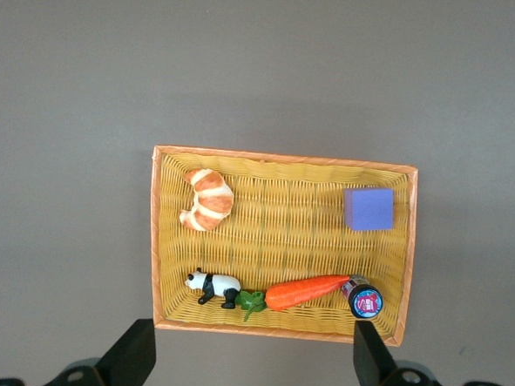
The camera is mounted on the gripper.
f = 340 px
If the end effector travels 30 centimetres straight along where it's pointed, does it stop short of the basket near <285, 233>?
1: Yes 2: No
1
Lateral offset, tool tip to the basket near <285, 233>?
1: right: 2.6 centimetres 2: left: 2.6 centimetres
1
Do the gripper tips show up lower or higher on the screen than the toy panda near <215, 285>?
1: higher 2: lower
2
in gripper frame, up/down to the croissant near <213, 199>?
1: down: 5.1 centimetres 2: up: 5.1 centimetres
2
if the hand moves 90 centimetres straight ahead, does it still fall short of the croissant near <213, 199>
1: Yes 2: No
2
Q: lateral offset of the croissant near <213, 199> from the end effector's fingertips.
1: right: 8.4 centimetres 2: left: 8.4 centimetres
2
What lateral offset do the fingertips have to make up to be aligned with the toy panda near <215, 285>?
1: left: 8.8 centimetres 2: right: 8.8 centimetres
1
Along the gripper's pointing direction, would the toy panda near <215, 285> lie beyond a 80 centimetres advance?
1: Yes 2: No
2
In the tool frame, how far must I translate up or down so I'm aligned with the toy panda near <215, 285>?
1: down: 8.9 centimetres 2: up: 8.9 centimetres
1
